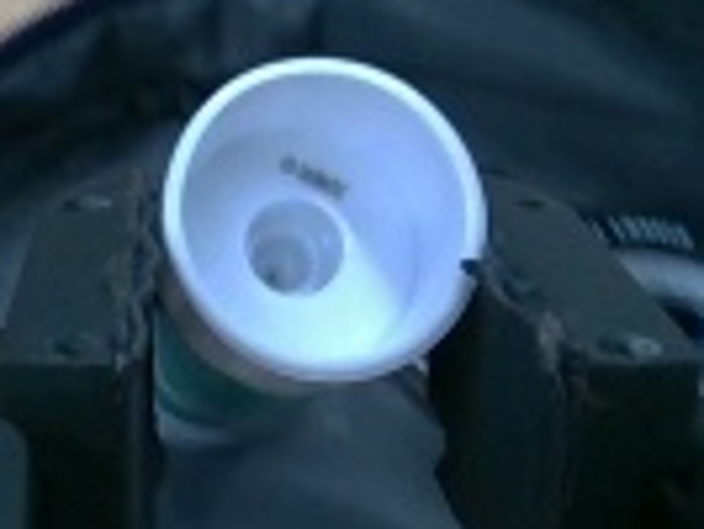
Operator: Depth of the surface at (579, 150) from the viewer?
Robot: 0.20m
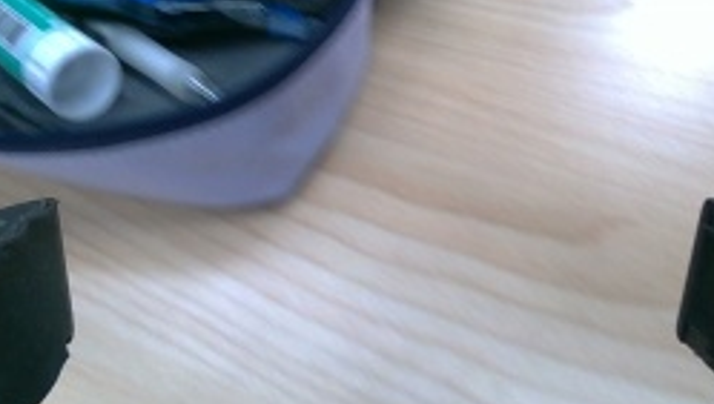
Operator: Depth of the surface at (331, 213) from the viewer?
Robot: 0.18m
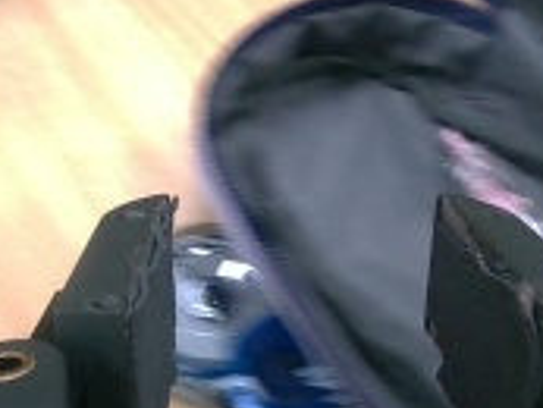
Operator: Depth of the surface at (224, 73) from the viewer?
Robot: 0.18m
